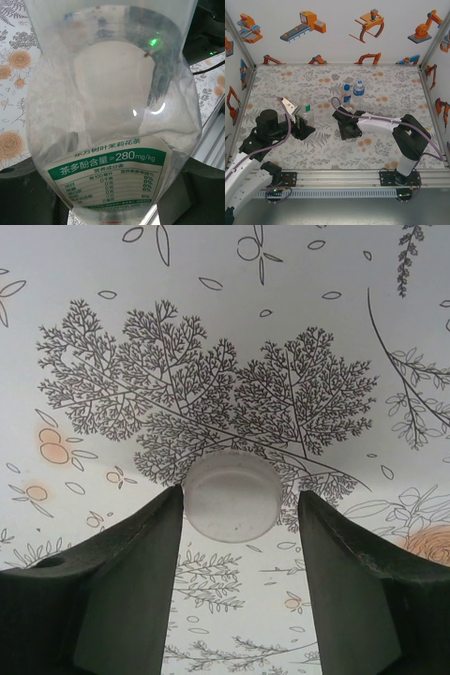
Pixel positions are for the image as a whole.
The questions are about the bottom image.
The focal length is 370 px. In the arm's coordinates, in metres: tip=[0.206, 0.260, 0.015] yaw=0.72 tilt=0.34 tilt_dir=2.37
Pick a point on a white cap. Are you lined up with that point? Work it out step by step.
White cap: at (230, 496)
Where the gripper would land: (240, 495)
Gap right in the image ≈ -0.003 m
Gap up in the image ≈ 0.007 m
Image right, in the arm's axes = (cos(yaw), sin(yaw)) = (cos(0.72), sin(0.72)) = (0.752, 0.659)
Image up, in the arm's axes = (-sin(yaw), cos(yaw)) = (-0.659, 0.752)
Move = gap right · image right + gap up · image up = -0.003 · (0.752, 0.659) + 0.007 · (-0.659, 0.752) = (-0.007, 0.003) m
Goal = tip + move = (0.206, 0.260) + (-0.007, 0.003) = (0.199, 0.263) m
Length of the move = √((-0.007)² + 0.003²) = 0.008 m
Lined up (within 0.02 m)? 0.008 < 0.02, so yes
